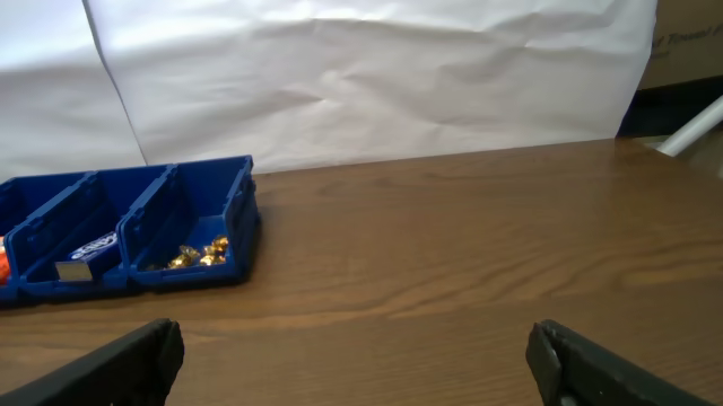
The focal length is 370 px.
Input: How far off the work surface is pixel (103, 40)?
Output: Its height is 22.1 cm.
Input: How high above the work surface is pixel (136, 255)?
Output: Its height is 4.8 cm.
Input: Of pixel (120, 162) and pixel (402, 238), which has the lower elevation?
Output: Pixel (402, 238) is lower.
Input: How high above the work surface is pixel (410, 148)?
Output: Its height is 2.2 cm.
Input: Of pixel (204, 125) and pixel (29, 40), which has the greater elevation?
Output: Pixel (29, 40) is higher.
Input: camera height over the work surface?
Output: The camera is at 24.8 cm.
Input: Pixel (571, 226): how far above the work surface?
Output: It's 0.0 cm up.
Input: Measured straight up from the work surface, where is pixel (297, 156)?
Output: It's 2.7 cm up.
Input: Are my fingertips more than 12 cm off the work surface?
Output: yep
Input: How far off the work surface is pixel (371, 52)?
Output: Its height is 17.8 cm.
